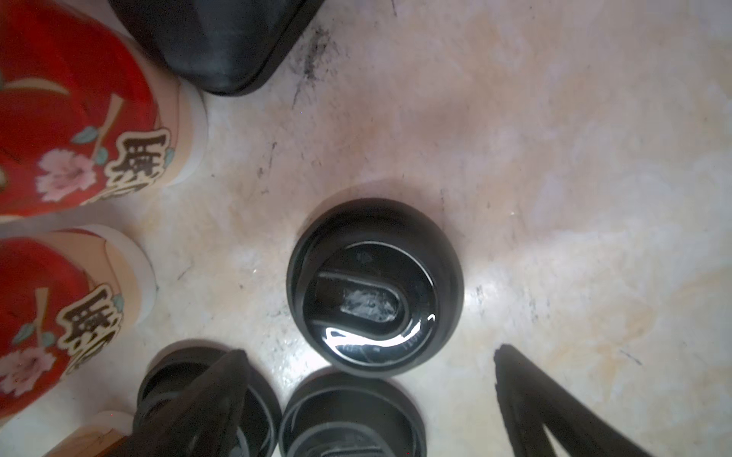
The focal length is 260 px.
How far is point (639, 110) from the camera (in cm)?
10.7
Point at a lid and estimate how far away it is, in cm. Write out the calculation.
Position in the image: (374, 275)
Edge pixels: (322, 215), (428, 358)
Apparent size = sqrt((428 - 322)^2 + (358 - 215)^2) = 178 px
Actual size: about 8.1 cm
Depth = focal length * actual size / apparent size = 260 * 8.1 / 178 = 11.8 cm
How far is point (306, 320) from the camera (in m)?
0.12
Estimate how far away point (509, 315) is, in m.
0.13
